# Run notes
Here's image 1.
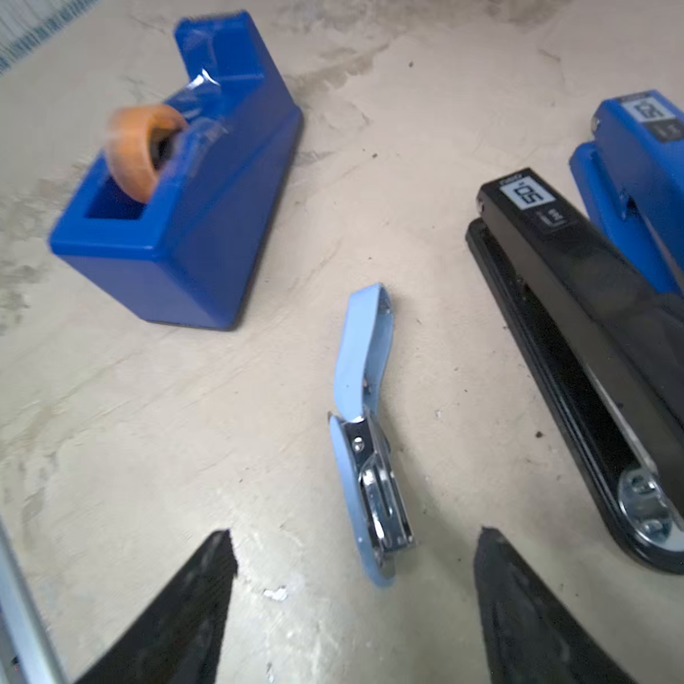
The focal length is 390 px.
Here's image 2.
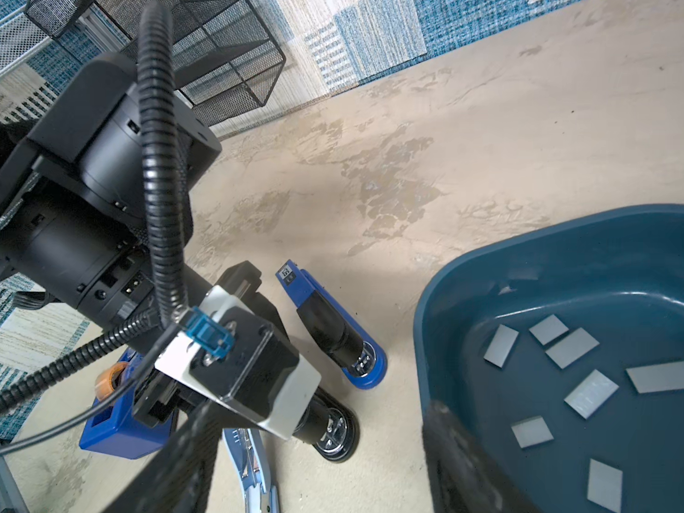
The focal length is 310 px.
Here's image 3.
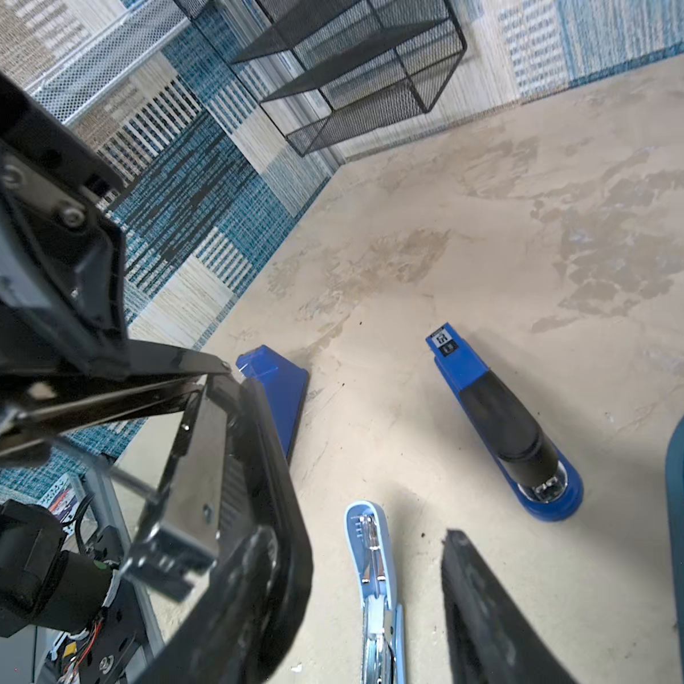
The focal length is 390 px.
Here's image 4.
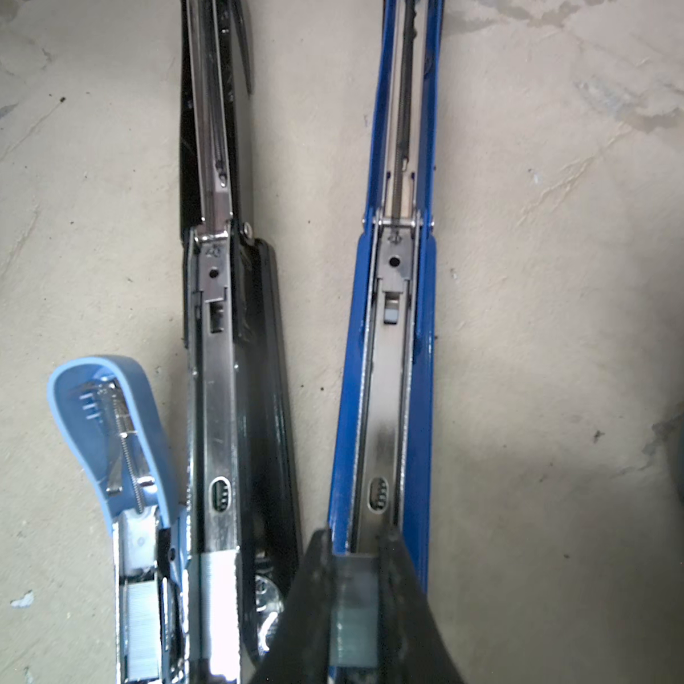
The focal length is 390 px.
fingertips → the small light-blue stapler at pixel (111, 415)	10cm
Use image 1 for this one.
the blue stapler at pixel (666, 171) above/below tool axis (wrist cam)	7cm up
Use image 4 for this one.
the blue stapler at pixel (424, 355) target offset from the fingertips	3cm to the right, 2cm up, 5cm forward
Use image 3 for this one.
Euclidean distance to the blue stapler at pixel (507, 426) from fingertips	14cm
